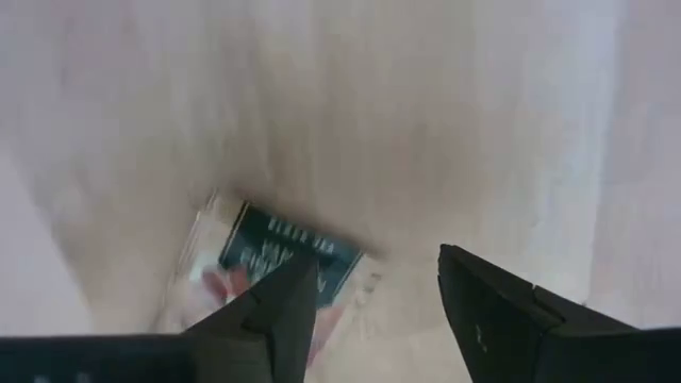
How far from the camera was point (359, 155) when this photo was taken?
0.108 meters

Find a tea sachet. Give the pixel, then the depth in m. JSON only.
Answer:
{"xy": [271, 250], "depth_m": 0.111}

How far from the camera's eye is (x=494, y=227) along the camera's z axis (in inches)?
4.95

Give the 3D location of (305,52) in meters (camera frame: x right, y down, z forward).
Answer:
(-0.010, -0.039, 0.095)

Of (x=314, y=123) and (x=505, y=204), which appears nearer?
(x=314, y=123)

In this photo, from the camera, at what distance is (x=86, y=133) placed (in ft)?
0.305

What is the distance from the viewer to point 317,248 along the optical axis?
115 mm

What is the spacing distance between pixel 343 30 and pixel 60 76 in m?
0.074

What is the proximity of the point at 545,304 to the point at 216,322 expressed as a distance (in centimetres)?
6.1

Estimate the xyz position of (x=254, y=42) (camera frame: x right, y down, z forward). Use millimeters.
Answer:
(-24, -41, 92)

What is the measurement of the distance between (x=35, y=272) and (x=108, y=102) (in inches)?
2.34

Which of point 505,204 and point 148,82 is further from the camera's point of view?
point 505,204

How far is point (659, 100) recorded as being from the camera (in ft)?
0.386

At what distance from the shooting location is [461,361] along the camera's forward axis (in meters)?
0.148

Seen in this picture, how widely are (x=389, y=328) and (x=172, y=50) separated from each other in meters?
0.119

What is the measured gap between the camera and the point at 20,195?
0.314 ft

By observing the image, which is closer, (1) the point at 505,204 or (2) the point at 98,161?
(2) the point at 98,161

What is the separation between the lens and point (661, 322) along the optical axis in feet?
0.527
